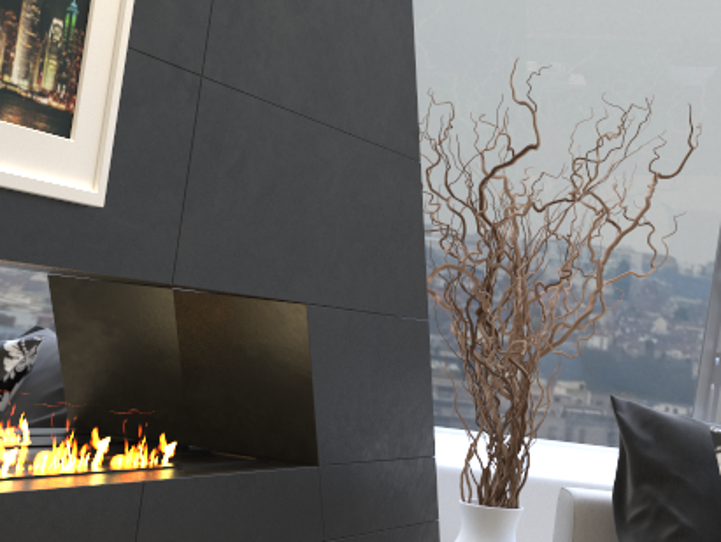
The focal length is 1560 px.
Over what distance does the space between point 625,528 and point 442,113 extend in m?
2.12

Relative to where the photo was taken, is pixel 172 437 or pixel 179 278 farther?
pixel 172 437

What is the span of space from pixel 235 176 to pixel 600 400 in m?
3.26

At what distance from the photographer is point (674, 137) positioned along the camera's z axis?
6063 mm

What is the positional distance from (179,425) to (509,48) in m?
2.56

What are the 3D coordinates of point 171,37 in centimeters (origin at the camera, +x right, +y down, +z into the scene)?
(-38, -47, 316)

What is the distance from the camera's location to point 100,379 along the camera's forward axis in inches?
148

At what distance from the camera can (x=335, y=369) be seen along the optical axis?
4.01 metres

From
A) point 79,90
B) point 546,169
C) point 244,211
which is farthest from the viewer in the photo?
point 546,169

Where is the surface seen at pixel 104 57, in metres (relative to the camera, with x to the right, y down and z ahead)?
(-0.47, -0.40, 2.94)

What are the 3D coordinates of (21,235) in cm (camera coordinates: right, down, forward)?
(-59, -6, 281)

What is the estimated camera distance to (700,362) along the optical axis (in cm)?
627

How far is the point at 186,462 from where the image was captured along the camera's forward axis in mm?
3715

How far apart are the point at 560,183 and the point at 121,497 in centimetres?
333

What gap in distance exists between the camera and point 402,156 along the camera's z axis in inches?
168

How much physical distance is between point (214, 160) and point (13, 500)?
2.83ft

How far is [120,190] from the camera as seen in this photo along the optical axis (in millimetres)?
3064

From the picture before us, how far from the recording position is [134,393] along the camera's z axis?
388 cm

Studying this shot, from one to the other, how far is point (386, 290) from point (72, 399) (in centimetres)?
96

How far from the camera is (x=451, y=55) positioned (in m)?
6.09

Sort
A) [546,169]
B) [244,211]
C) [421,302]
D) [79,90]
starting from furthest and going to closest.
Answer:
1. [546,169]
2. [421,302]
3. [244,211]
4. [79,90]

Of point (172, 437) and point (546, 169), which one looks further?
point (546, 169)

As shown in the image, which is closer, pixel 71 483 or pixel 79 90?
pixel 79 90
